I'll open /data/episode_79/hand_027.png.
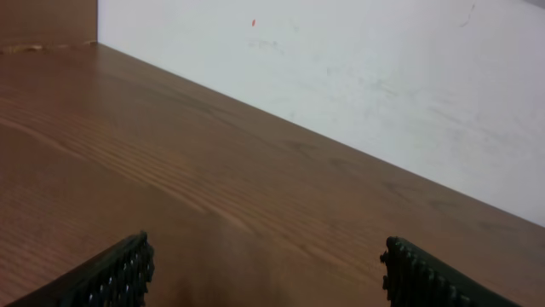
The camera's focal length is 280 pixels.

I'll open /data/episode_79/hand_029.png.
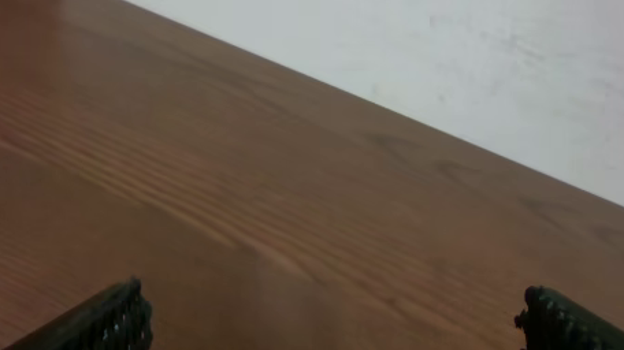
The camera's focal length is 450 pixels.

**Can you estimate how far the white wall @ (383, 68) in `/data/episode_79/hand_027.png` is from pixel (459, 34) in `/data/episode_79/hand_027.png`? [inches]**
5.4 in

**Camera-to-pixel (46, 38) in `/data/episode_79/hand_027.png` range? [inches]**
22.4 in

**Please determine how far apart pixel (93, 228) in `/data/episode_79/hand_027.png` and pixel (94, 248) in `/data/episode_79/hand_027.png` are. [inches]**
0.9 in

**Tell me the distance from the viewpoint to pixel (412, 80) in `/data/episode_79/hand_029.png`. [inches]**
24.1 in

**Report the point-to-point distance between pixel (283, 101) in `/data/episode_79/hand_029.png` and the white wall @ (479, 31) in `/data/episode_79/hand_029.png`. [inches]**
10.7 in

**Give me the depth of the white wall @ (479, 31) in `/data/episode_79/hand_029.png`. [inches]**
21.8 in

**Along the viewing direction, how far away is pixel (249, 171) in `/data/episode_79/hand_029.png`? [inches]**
16.3 in

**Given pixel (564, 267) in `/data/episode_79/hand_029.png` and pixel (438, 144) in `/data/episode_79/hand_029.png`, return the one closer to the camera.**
pixel (564, 267) in `/data/episode_79/hand_029.png`

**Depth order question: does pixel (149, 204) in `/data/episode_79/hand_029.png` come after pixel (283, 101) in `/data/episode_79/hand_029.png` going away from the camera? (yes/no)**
no

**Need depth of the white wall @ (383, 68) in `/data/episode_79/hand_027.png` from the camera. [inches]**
21.9 in

